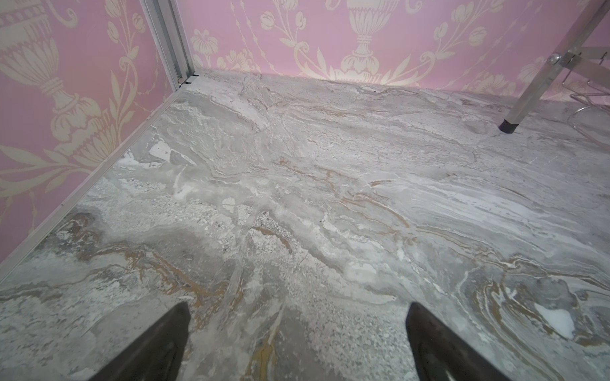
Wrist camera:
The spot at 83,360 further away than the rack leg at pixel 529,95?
No
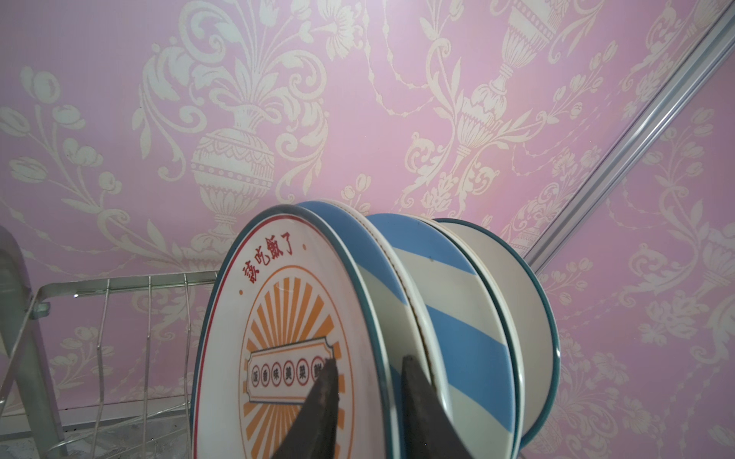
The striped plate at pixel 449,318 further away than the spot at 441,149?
No
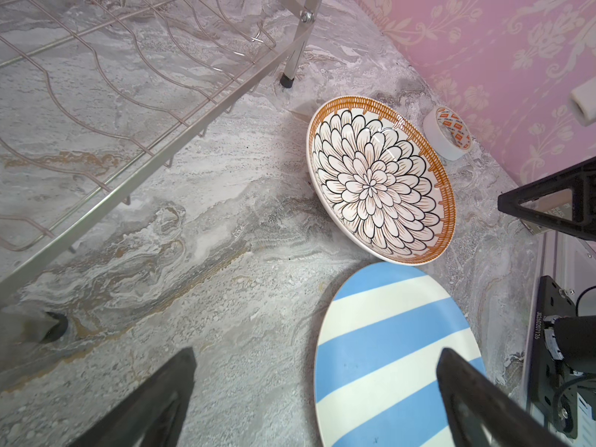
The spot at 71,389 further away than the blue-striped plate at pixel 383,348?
No
